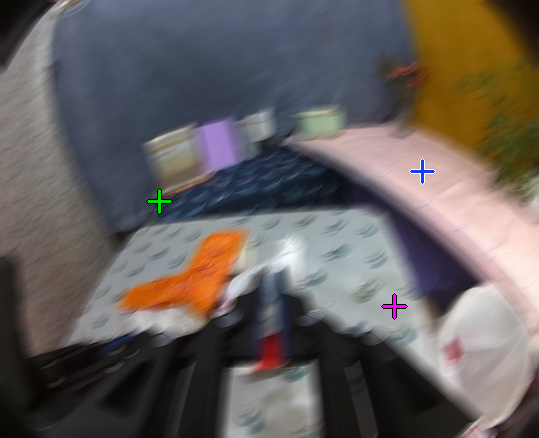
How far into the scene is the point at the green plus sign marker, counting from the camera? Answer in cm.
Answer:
71.5 cm.
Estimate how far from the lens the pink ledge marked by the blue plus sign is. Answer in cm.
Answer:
49.5 cm.
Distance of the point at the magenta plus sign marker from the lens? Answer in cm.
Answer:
24.8 cm.
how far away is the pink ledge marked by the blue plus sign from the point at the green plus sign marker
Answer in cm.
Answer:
91.0 cm.
